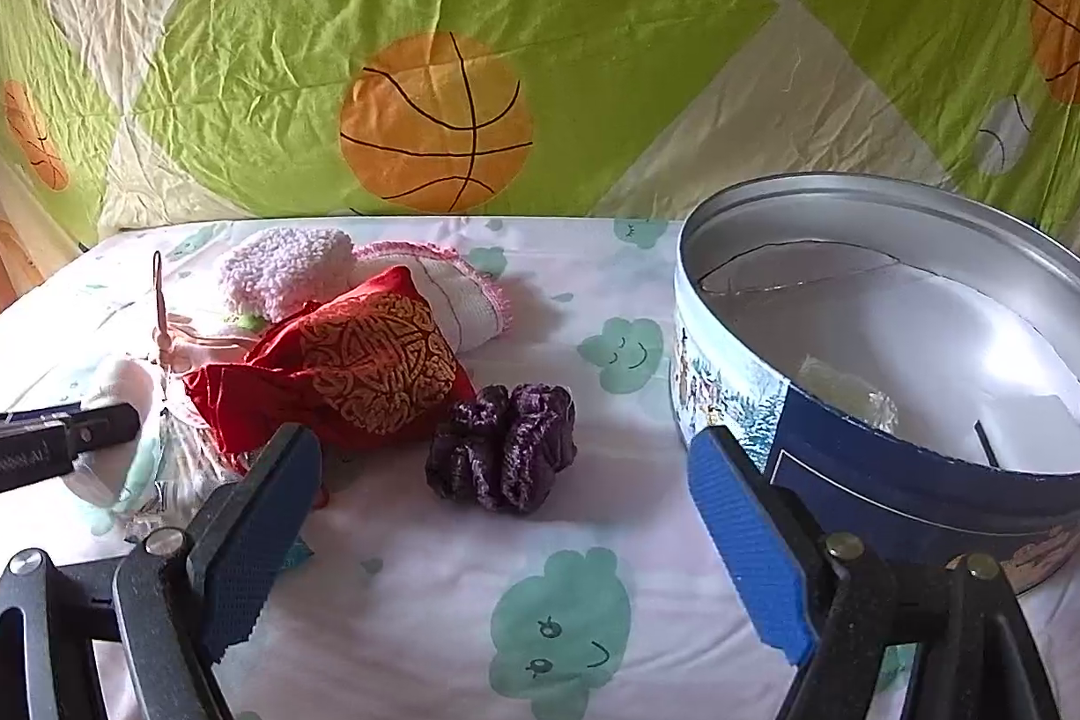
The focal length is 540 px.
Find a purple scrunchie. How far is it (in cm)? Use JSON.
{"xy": [498, 450], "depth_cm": 19.3}
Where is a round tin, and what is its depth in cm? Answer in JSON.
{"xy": [928, 295], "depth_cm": 27.1}
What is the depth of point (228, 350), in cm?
22.6
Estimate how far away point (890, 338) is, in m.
0.24
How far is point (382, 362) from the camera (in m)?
0.21
